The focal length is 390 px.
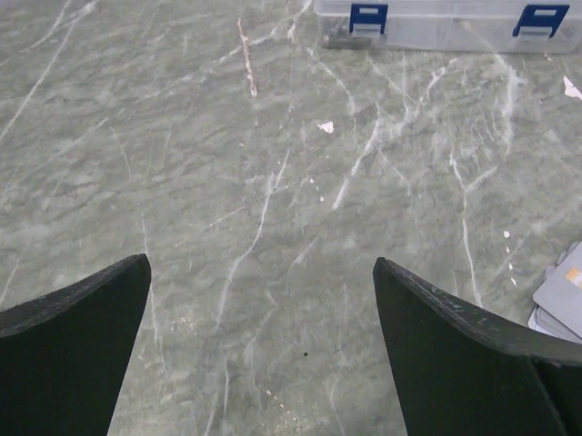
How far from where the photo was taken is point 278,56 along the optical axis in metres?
0.330

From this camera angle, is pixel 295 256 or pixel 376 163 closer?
pixel 295 256

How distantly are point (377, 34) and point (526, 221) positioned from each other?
6.79 inches

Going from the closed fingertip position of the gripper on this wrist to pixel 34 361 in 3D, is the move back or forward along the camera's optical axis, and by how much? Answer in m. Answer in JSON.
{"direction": "back", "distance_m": 0.071}

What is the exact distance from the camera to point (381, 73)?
31.2 cm

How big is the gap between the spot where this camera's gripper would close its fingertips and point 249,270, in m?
0.088

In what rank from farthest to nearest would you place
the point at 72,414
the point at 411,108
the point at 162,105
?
the point at 162,105
the point at 411,108
the point at 72,414

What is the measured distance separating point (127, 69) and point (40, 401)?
12.65 inches

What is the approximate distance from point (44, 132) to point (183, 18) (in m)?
0.166

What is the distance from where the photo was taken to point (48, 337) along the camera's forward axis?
82 millimetres

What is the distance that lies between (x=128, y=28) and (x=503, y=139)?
33.9 centimetres

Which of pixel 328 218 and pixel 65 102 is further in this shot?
pixel 65 102

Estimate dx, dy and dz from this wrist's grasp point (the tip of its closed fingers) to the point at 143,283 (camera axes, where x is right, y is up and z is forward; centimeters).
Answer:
(-4.3, -0.6, -0.7)

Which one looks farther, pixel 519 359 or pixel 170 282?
pixel 170 282

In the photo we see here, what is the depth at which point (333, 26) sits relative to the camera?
0.310 m

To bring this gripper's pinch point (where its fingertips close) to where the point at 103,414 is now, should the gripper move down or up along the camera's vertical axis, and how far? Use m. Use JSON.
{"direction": "down", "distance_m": 0.038}

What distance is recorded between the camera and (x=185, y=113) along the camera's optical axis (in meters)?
0.305

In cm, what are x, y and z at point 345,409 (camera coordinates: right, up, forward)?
(2.7, -9.5, 19.4)

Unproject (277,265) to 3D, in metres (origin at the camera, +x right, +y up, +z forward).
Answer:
(-0.008, -0.029, 0.235)

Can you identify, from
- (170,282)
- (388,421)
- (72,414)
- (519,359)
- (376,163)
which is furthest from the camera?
(376,163)

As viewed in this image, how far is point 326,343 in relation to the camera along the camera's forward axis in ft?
0.690

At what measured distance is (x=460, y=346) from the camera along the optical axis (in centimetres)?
8.2

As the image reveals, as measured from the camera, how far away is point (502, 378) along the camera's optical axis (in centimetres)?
6.7

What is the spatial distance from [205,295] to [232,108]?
151mm

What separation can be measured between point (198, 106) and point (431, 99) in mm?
177

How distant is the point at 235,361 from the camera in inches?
8.21

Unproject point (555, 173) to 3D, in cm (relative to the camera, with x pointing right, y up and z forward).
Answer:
(16.8, 2.9, 25.4)
